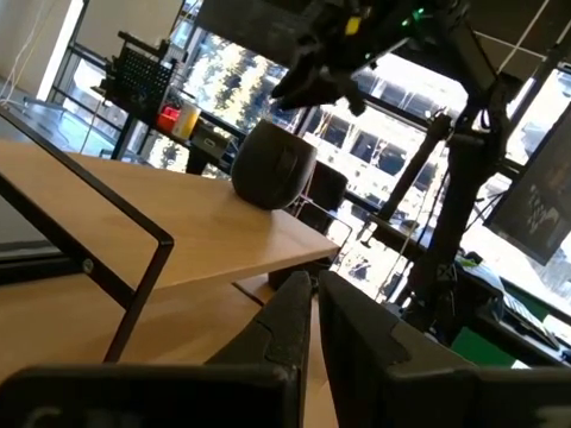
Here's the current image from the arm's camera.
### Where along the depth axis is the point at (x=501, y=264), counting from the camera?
Around 2.96 meters.

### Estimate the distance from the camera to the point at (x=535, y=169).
Depth: 1.03 meters.

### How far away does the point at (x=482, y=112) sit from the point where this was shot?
It's 0.64 meters away.

